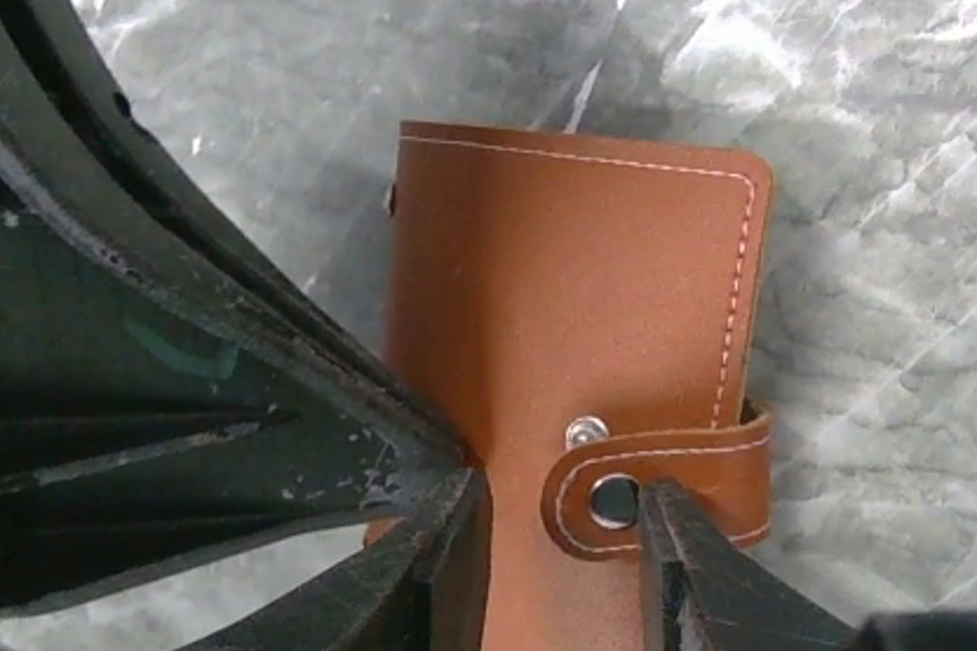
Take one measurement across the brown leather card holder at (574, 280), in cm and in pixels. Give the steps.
Physical span ≈ 5.6 cm
Edge pixels: (464, 434), (770, 437)
Apparent span = √((770 − 464)² + (437 − 434)²) = 306 px
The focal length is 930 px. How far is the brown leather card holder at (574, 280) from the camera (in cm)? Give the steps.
Depth = focal length × physical span ÷ apparent span = 930 × 5.6 ÷ 306 = 17.0 cm
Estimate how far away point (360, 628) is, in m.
0.084
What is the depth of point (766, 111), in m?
0.164
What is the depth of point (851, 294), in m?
0.162
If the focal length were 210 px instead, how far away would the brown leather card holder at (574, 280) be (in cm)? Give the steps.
Depth = focal length × physical span ÷ apparent span = 210 × 5.6 ÷ 306 = 3.8 cm
